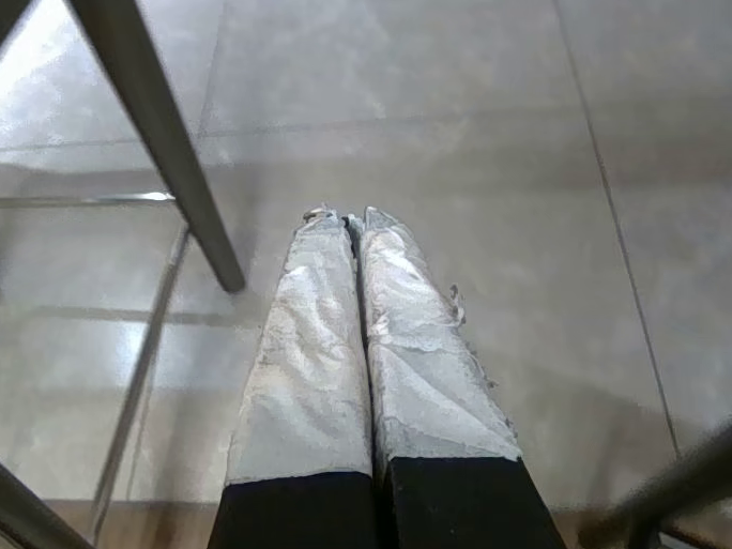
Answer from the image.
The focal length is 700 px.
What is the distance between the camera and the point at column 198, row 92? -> 118.8 centimetres.
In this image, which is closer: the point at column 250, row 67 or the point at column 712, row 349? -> The point at column 712, row 349.
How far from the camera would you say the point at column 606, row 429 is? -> 82.6 centimetres.
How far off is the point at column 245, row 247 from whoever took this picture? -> 98.7 centimetres.
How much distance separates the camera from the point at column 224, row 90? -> 118.9 centimetres.
